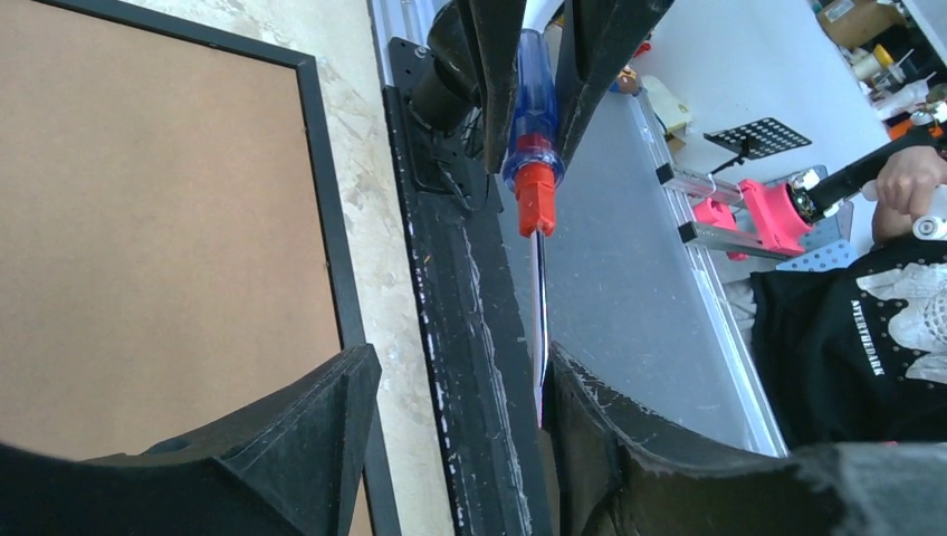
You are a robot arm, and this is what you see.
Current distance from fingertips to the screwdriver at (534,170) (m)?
0.064 meters
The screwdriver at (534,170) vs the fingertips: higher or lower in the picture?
higher
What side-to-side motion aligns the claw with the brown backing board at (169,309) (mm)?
left: 187 millimeters
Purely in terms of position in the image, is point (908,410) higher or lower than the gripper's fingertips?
lower
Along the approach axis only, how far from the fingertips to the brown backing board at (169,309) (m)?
0.102 meters
